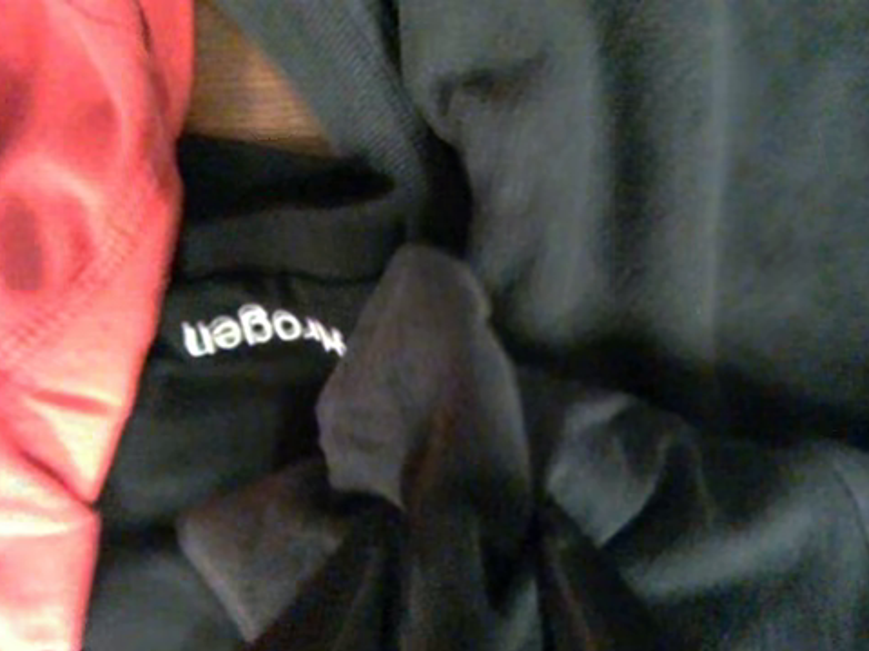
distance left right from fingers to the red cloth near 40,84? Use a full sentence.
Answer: The lateral offset of the red cloth near 40,84 from the gripper fingertips is 91 millimetres left.
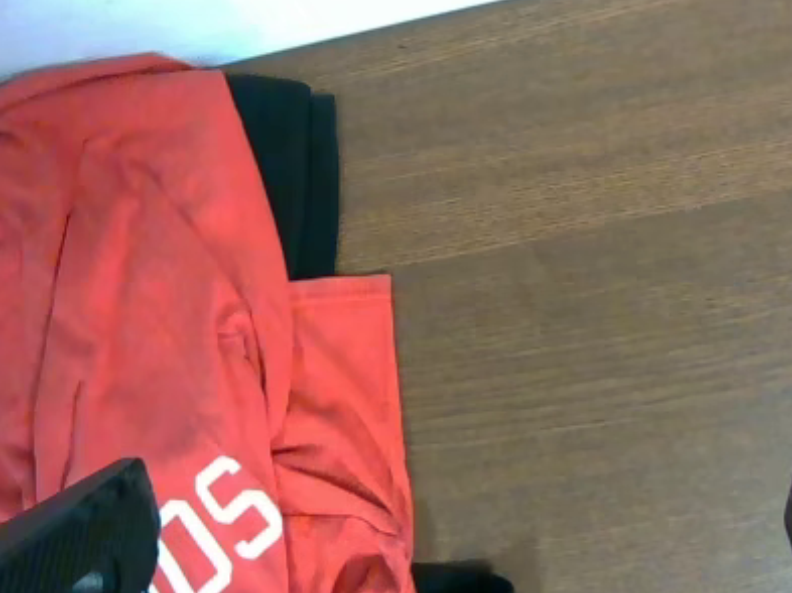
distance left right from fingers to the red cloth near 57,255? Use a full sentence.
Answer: The lateral offset of the red cloth near 57,255 from the gripper fingertips is 239 millimetres left.
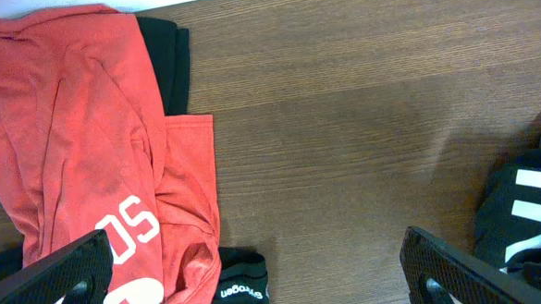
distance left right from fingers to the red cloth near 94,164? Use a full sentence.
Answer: The lateral offset of the red cloth near 94,164 from the gripper fingertips is 184 millimetres left.
